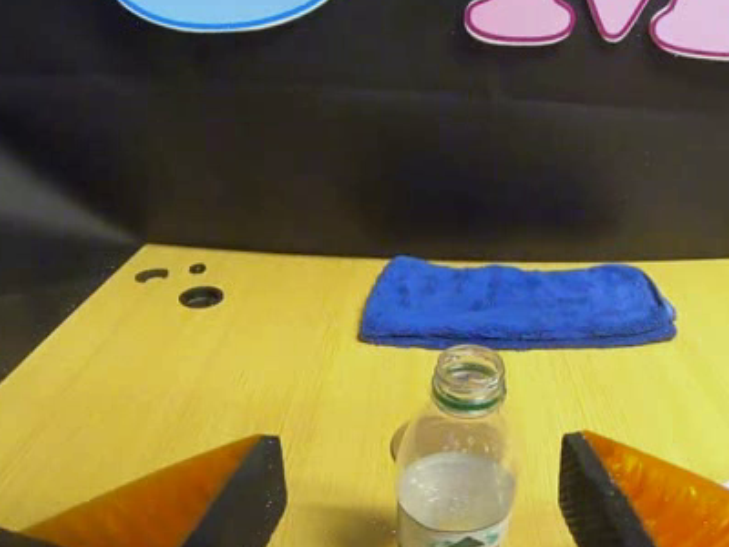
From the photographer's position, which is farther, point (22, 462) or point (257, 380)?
point (257, 380)

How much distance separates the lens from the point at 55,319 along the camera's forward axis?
0.761m

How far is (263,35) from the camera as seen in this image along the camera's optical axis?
555 mm

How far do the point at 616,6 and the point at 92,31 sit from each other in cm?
57.1

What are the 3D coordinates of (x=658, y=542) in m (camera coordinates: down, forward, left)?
(0.063, 0.094, -0.054)

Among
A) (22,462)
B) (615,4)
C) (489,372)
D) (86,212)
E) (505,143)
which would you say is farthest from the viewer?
(86,212)

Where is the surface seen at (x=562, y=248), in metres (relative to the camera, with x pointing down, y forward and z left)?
(-0.030, 0.707, -0.244)

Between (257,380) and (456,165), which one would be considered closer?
(257,380)

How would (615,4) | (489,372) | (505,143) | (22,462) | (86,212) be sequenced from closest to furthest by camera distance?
(489,372) → (22,462) → (615,4) → (505,143) → (86,212)

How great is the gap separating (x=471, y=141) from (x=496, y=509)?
470mm

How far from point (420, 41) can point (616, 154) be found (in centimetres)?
27.1

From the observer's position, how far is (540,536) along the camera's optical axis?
0.367 metres

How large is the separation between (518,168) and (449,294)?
0.178 m

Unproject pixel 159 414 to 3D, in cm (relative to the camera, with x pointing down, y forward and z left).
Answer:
(14.8, 49.4, 18.3)

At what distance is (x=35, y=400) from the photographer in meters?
0.490

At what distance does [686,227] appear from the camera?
684 millimetres

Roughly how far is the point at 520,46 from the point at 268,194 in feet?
1.118

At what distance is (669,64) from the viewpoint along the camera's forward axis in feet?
1.779

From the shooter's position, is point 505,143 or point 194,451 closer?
point 194,451

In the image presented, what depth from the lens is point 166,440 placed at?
46.4cm

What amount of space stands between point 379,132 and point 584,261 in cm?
32.4

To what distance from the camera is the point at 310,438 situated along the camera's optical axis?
1.567 ft

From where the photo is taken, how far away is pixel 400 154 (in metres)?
0.637
